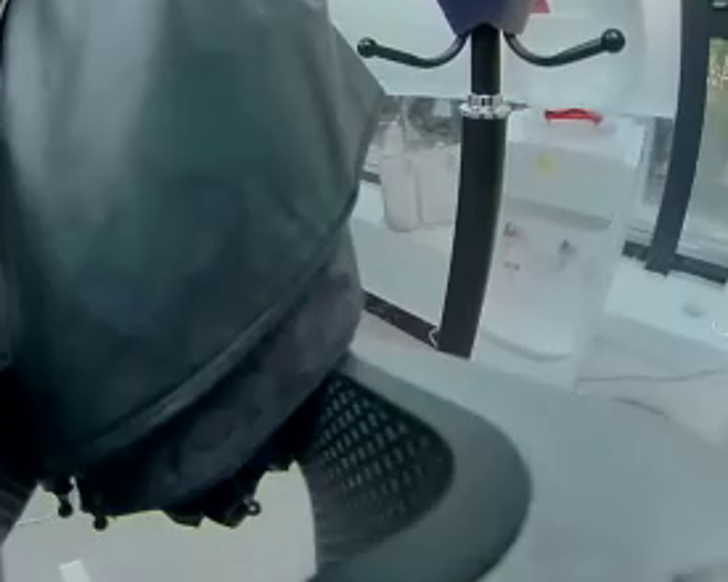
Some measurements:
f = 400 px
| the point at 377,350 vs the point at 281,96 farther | The point at 377,350 |
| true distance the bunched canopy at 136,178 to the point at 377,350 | 7.0 centimeters |
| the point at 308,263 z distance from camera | 8.2 centimeters |
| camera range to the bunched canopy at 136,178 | 6.1 centimeters |
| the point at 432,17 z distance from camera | 126.4 centimeters |
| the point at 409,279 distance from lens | 144.0 centimeters |
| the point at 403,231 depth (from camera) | 138.3 centimeters |
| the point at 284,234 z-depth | 7.9 centimeters |
